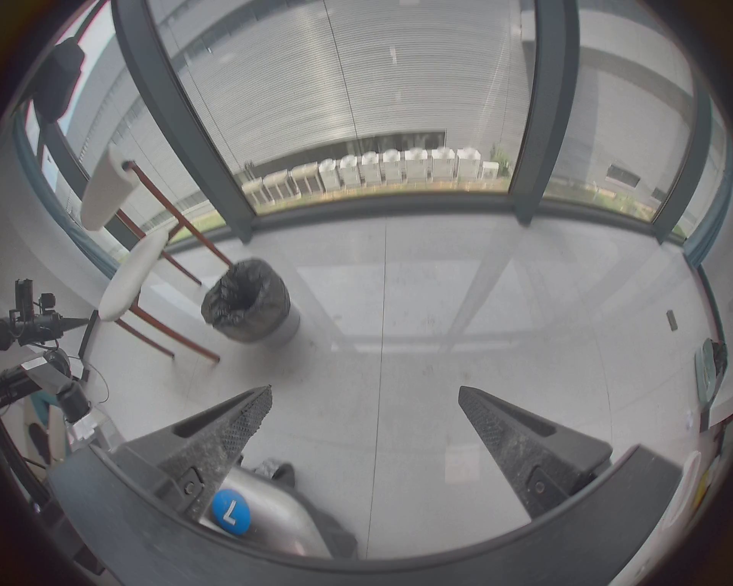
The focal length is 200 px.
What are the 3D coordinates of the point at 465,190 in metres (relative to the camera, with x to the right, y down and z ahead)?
(0.480, -0.497, 0.828)

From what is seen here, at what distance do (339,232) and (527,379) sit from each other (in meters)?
0.923

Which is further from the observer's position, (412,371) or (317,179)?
(317,179)

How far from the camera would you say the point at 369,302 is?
68.5 centimetres

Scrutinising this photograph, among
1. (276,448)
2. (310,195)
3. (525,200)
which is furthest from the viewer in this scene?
(310,195)

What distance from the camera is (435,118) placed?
1.934 ft

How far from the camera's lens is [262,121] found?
62.2cm

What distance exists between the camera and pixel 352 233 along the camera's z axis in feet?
2.902

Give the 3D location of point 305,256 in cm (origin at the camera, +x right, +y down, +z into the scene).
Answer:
(-27.2, -16.8, 86.6)

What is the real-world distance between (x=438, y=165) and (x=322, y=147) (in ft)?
1.691

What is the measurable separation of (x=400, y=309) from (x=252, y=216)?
100.9 centimetres

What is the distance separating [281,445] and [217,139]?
1.287 m

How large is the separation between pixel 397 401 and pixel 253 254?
38.24 inches

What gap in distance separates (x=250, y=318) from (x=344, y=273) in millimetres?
404

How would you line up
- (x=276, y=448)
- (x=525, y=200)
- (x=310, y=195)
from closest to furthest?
(x=276, y=448) → (x=525, y=200) → (x=310, y=195)

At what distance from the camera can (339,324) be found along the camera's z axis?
0.664 m

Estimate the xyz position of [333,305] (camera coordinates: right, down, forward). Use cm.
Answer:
(-11.7, 3.9, 70.9)

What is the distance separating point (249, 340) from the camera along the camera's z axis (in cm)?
49.1

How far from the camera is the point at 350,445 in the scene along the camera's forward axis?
0.462 metres

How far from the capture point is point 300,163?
2.626ft

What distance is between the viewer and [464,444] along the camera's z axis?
408mm

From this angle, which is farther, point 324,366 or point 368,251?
point 368,251

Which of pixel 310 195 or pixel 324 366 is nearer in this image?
pixel 324 366
